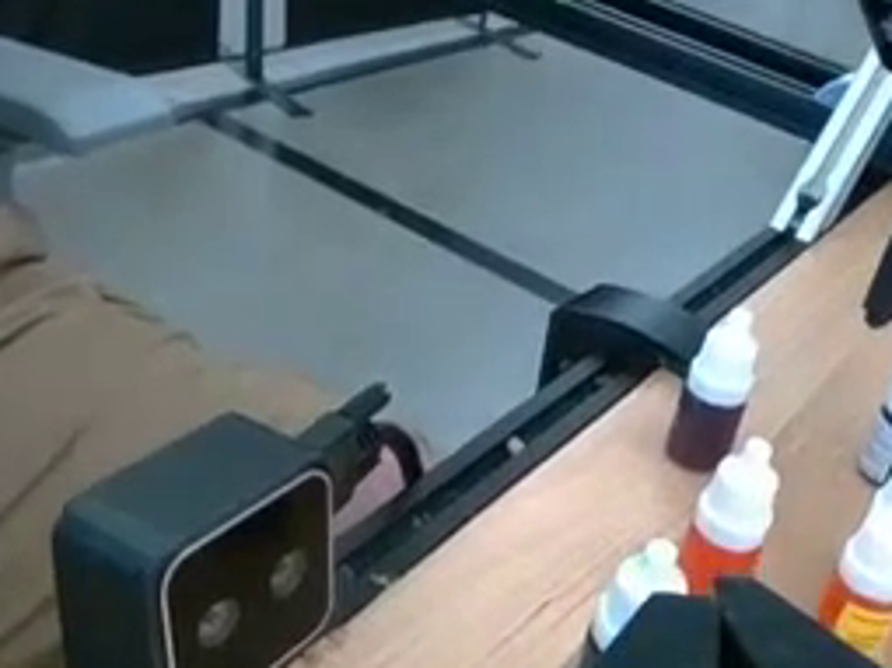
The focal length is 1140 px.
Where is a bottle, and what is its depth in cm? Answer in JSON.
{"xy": [722, 372], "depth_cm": 31.2}
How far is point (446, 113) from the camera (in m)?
2.561
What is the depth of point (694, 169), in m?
2.577
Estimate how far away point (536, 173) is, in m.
2.395
